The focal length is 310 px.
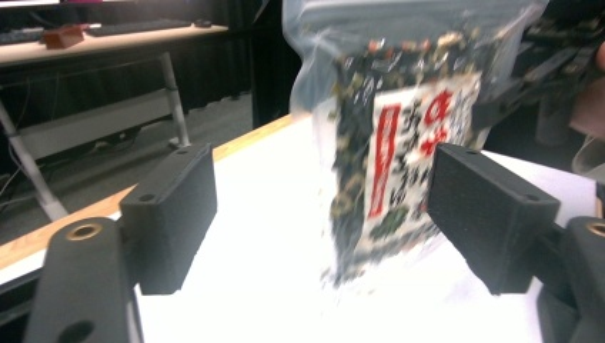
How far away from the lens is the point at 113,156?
188.8cm

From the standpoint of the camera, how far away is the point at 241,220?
15.75 inches

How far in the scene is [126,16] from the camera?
1.757 m

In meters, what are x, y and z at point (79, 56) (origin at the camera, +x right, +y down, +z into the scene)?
(-0.702, -0.362, 0.965)

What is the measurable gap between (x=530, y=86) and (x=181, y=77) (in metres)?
2.444

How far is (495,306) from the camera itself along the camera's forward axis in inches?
11.54

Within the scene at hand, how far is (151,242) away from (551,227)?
0.319 ft

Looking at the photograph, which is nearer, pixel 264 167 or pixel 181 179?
pixel 181 179

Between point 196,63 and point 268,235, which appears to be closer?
point 268,235

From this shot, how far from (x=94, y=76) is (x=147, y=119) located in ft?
1.264

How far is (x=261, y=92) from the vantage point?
1586 millimetres

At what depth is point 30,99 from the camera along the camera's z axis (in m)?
1.457

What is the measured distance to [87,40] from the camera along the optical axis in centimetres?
114.9

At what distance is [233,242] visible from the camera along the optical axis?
0.368m

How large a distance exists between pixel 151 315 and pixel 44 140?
4.999ft

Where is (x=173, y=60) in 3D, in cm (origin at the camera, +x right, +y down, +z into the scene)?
(-93.5, -80.2, 222.9)

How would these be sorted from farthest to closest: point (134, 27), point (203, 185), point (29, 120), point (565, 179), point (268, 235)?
point (29, 120) > point (134, 27) > point (565, 179) > point (268, 235) > point (203, 185)
